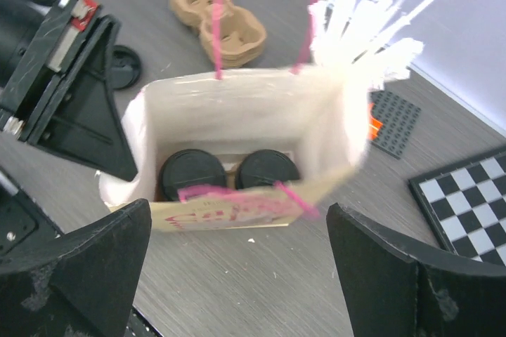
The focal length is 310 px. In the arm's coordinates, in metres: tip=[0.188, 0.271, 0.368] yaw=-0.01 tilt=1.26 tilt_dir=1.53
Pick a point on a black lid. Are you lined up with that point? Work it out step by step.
Black lid: pixel (267, 166)
Where the gripper would land if lowered straight down: (220, 267)
Offset right in the image: about 0.060 m
Offset up in the image: about 0.125 m
Image right, in the arm's axes = (cos(yaw), sin(yaw)) = (cos(-0.01), sin(-0.01)) = (1.000, -0.010)
Image up, in the arm's axes = (-sin(yaw), cos(yaw)) = (0.010, 1.000)
Move = offset right * image right + offset up * image up = 0.060 * (1.000, -0.010) + 0.125 * (0.010, 1.000) = (0.061, 0.124) m
Target = tip + move = (0.188, 0.271) + (0.061, 0.124) = (0.249, 0.395) m
Distance to move = sqrt(0.061^2 + 0.124^2) = 0.138 m
Lined up (within 0.02 m)? 0.138 >= 0.02, so no
